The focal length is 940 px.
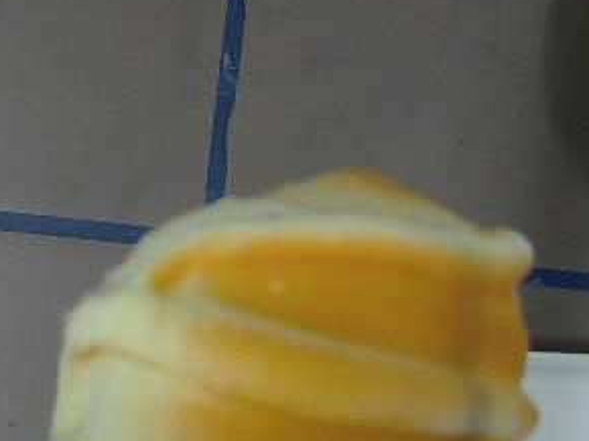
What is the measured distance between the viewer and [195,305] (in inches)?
4.16

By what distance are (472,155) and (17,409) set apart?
27.5 cm

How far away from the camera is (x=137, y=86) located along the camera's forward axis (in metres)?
0.472

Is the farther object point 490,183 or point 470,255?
point 490,183

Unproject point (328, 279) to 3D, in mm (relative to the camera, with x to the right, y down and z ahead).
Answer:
(4, 7, 108)

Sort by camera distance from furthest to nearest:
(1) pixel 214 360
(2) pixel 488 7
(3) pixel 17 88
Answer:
(2) pixel 488 7
(3) pixel 17 88
(1) pixel 214 360

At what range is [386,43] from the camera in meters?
0.491

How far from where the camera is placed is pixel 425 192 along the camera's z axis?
506mm

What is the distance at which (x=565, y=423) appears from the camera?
0.536 metres

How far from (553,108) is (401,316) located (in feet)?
1.394

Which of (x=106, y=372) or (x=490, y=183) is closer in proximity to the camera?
(x=106, y=372)

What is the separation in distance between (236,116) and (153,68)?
4.9cm

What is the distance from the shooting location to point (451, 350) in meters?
0.112

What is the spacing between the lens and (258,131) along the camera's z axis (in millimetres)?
486

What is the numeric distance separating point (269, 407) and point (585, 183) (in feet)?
1.470

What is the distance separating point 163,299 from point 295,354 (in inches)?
0.64

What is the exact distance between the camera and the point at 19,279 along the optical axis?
0.475m

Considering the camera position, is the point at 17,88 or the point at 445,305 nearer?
the point at 445,305

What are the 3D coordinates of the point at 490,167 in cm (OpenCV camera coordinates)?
(10.1, -2.7, 51.0)

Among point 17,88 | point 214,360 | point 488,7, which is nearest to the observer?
point 214,360

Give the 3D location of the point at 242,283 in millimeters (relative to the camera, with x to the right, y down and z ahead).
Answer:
(-6, 7, 108)

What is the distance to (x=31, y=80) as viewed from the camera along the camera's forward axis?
1.518ft
